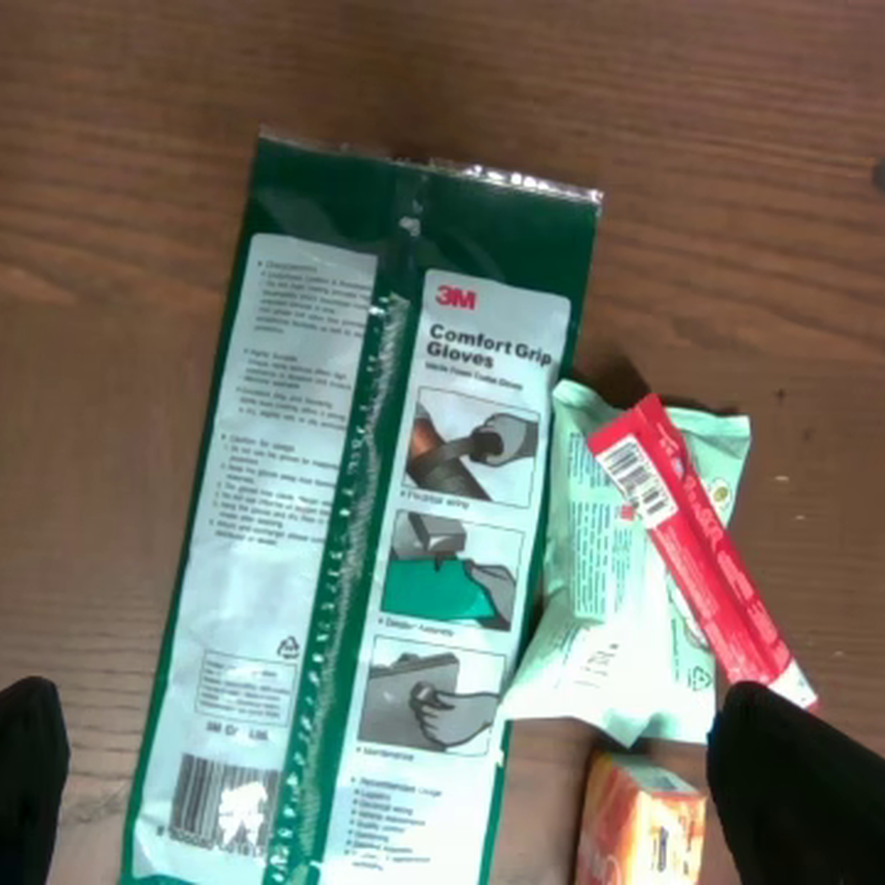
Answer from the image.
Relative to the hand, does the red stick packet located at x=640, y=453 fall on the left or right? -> Right.
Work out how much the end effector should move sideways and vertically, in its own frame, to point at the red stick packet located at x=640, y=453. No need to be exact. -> Right: 9 centimeters, then down: 6 centimeters.
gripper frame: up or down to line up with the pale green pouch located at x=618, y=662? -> Down.
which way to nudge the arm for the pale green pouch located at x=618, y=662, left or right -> Right.
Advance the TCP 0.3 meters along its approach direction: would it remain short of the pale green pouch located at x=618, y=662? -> No.
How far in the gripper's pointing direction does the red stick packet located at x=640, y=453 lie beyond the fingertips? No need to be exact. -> 18 centimeters.
